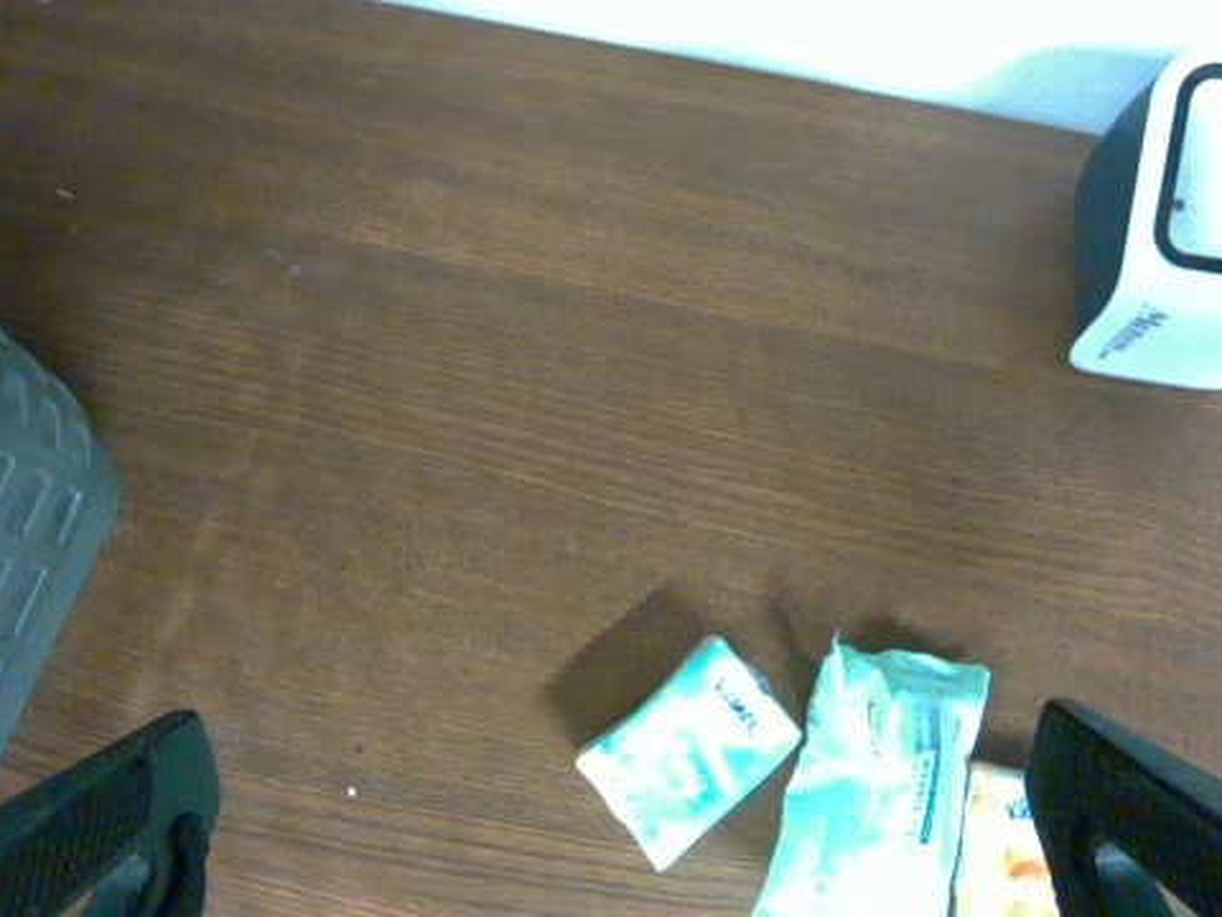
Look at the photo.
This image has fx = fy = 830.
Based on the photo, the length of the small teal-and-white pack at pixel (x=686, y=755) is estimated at seventy-seven millimetres.
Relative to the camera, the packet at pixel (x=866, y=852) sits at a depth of three hundred one millimetres.
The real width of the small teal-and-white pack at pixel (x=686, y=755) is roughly fifty millimetres.
